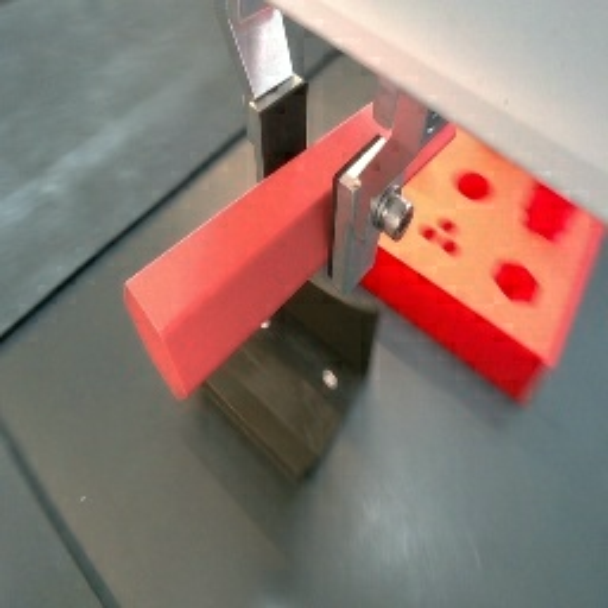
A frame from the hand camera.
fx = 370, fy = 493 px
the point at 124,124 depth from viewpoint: 17 inches
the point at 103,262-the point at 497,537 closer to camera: The point at 497,537
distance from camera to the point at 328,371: 13 inches
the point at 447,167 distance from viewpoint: 15 inches
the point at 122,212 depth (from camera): 16 inches
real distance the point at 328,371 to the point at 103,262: 10 inches
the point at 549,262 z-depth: 12 inches
